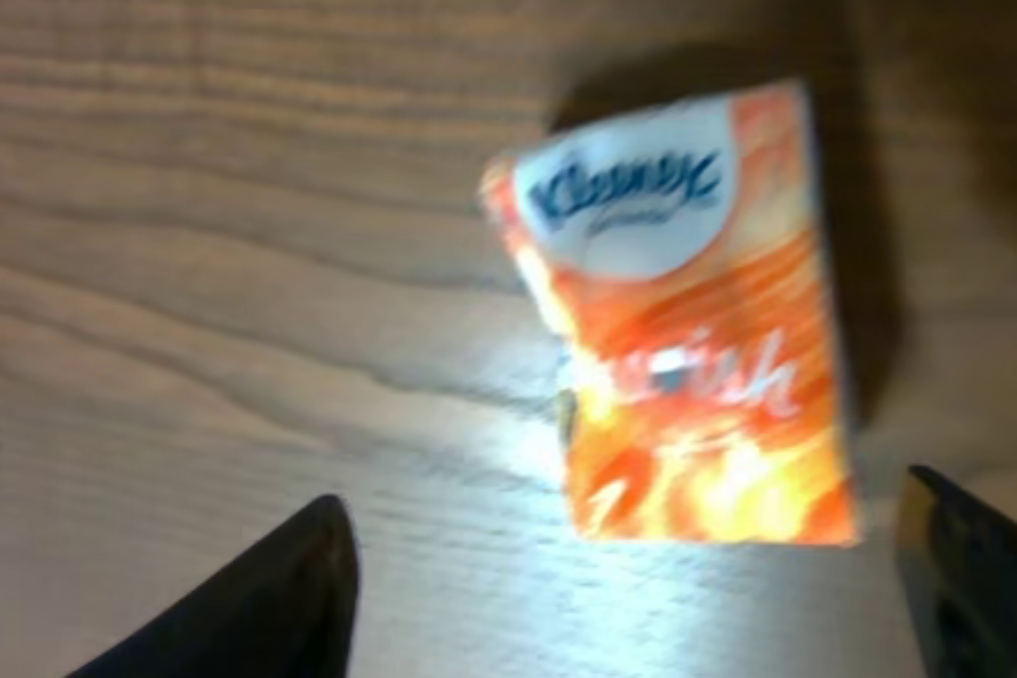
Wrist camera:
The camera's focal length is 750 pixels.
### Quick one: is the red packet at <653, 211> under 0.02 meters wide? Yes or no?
No.

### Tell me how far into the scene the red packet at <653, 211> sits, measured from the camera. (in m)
0.115

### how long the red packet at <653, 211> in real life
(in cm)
7.0

